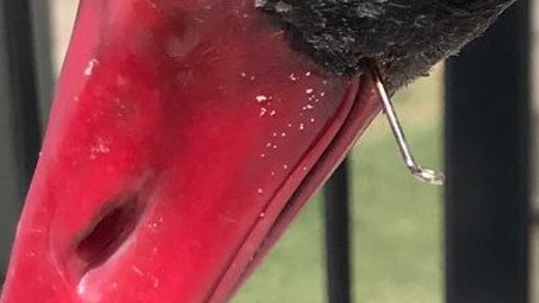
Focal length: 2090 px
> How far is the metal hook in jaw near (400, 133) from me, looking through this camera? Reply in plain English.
The camera is 26.0 centimeters from the metal hook in jaw near (400, 133).
